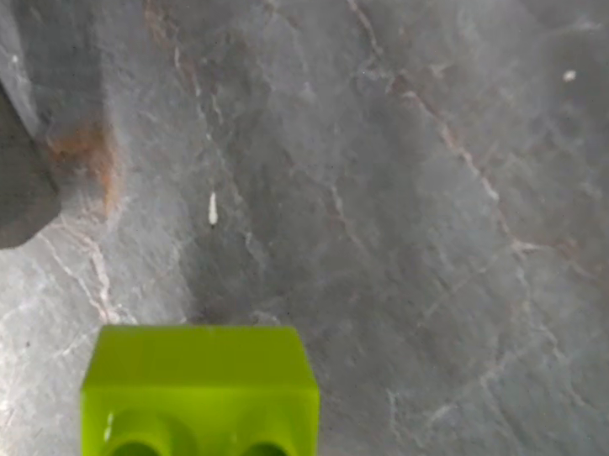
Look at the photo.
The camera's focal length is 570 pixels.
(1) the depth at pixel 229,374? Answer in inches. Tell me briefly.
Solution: The depth is 3.1 inches.
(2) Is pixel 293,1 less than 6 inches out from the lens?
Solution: yes
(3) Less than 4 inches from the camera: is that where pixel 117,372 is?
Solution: yes
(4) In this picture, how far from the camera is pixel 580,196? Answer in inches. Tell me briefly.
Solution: Estimated at 4.9 inches.
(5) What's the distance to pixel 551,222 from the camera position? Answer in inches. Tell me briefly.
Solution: It's roughly 4.9 inches from the lens.
